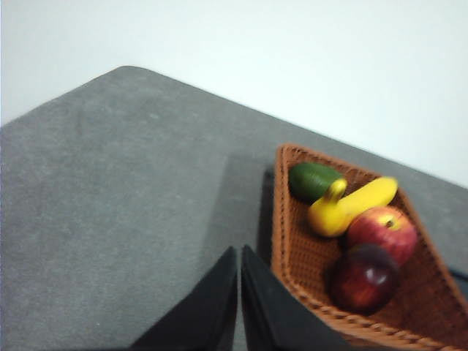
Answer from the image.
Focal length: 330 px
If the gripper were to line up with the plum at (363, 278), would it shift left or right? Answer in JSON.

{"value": "right"}

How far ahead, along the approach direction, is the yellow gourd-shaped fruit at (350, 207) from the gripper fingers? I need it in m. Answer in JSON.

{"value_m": 0.266}

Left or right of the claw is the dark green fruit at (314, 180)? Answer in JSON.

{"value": "right"}

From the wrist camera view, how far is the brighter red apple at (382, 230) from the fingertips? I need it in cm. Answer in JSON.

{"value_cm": 27.8}

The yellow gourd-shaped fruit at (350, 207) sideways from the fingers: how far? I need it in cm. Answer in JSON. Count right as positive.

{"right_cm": 13.6}

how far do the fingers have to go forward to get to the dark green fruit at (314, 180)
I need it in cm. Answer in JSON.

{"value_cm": 30.9}

